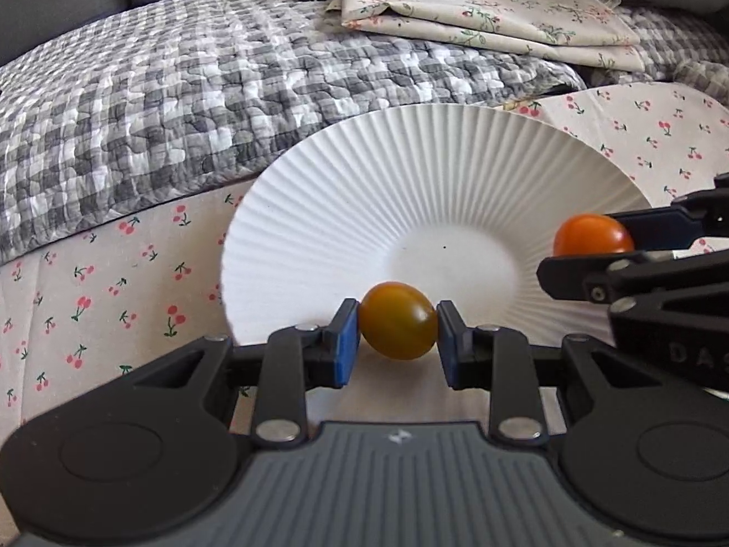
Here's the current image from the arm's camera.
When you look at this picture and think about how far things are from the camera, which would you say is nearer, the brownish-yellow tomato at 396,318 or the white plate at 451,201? That would be the brownish-yellow tomato.
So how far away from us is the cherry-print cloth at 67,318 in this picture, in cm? 18.8 cm or so.
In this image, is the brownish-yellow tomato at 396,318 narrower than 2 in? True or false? true
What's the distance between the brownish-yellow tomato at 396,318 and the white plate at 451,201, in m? Around 0.113 m, point to point.
